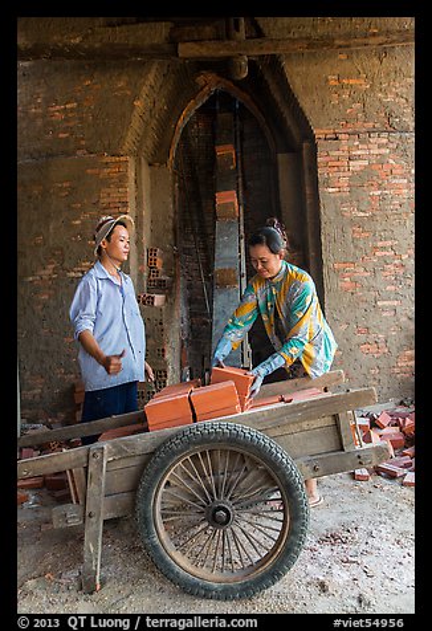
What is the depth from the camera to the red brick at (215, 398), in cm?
246.9
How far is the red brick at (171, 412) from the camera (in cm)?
246.7
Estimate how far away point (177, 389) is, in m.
3.090
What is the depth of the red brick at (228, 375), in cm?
269.9
